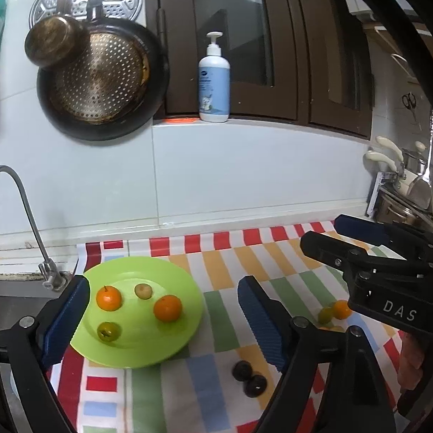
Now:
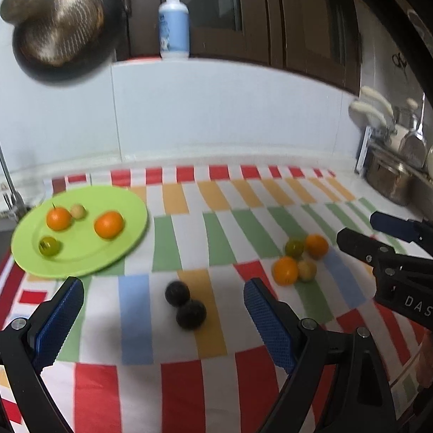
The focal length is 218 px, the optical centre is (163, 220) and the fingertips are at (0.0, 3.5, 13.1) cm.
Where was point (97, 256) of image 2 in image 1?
[160, 342]
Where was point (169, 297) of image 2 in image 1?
[236, 374]
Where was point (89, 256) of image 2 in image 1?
[151, 342]
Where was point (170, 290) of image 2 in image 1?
[237, 369]
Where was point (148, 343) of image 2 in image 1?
[223, 412]
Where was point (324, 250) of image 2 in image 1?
[348, 314]
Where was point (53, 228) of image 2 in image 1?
[105, 310]
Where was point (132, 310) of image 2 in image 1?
[205, 389]
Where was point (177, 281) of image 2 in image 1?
[241, 360]
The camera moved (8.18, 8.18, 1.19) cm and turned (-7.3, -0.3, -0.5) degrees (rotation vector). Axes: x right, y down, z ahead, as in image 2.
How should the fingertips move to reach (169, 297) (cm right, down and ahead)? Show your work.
In image 1: (236, 374)
Lens distortion: too large to triangulate
Estimated depth ≈ 20.7 cm
Right of the camera ≈ 0.5 cm
Down from the camera ≈ 7.7 cm
From the fingertips = (right, down, depth) - fingertips = (0.5, 7.7, 20.7) - (0.0, 3.5, 13.1) = (0.5, 4.2, 7.6) cm
Between the fingers? no
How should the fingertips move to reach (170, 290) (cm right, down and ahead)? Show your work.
In image 1: (237, 369)
Lens distortion: too large to triangulate
Estimated depth ≈ 20.7 cm
Right of the camera ≈ 0.7 cm
Down from the camera ≈ 6.9 cm
From the fingertips = (right, down, depth) - fingertips = (0.7, 6.9, 20.7) - (0.0, 3.5, 13.1) = (0.7, 3.4, 7.6) cm
Between the fingers? no
